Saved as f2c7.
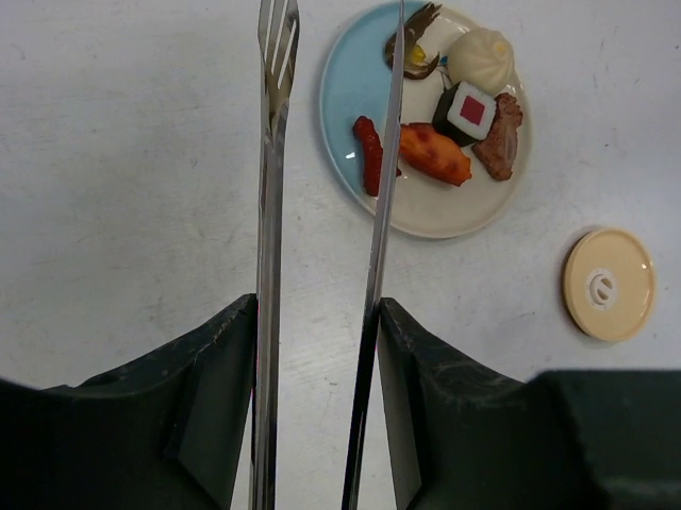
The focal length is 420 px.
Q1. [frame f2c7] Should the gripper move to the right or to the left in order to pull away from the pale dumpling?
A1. left

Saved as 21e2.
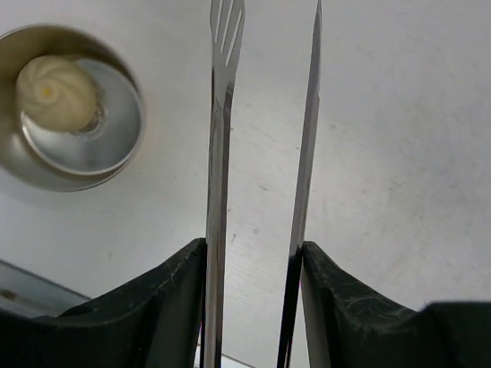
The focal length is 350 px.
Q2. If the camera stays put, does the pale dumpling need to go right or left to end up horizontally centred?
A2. right

